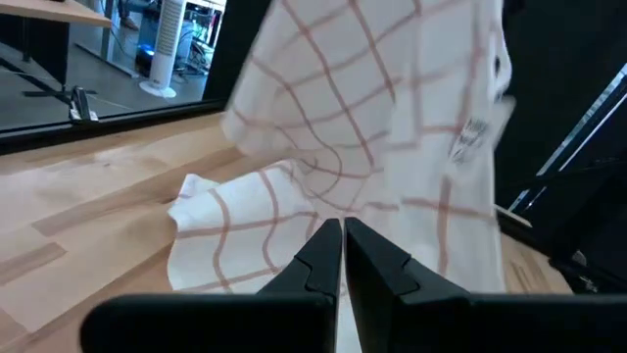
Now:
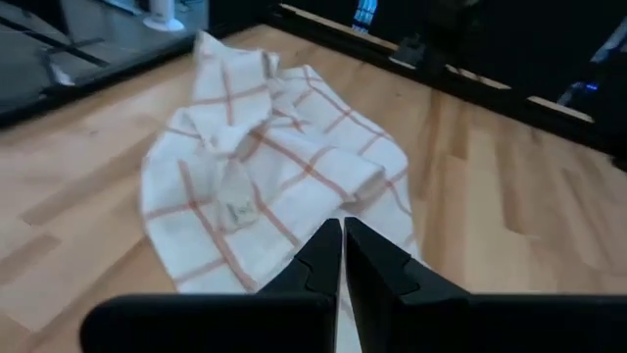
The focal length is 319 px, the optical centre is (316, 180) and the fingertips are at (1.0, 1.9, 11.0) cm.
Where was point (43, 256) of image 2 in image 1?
[48, 262]
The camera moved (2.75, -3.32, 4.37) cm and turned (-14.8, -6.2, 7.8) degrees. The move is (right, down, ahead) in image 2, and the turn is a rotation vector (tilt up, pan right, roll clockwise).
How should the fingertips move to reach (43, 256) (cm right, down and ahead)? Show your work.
Match in image 1: (48, 262)
Lens distortion: small
With the camera's turn undone = (48, 262) rotated by (14.8, 6.2, -7.8) degrees = (118, 204)
Shift in x = 118 − 43 = 75 px
Pixels from centre = 118 − 316 = -198 px
Depth = (focal length × move right − pixels from centre × move ahead) / shift = (319 × 2.75 − (-198) × 4.37) / 75 = (877.25 − (-865.26)) / 75 = 1742.51 / 75 = 23.2 cm
Right of the camera ≈ -20.1 cm
Down from the camera ≈ 5.6 cm
From the fingertips = (right, down, depth) − fingertips = (-20.1, 5.6, 23.2) − (1.0, 1.9, 11.0) = (-21.1, 3.7, 12.2) cm
Between the fingers? no
